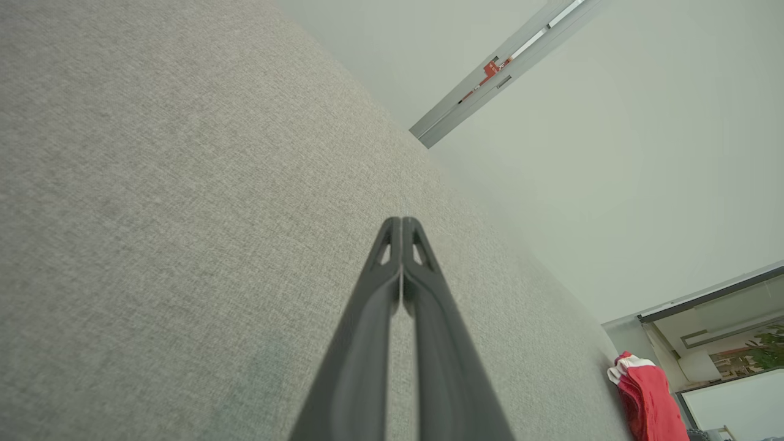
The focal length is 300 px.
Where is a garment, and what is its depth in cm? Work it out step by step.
Location: (649, 397)
Edge pixels: (624, 409), (669, 391)
Apparent size = sqrt((669 - 624)^2 + (409 - 391)^2) = 48 px
Real size ≈ 6.9 cm
Depth = focal length * real size / apparent size = 300 * 6.9 / 48 = 43.1 cm
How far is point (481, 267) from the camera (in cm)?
33.3
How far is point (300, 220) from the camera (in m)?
0.194
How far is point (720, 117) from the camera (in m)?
0.614
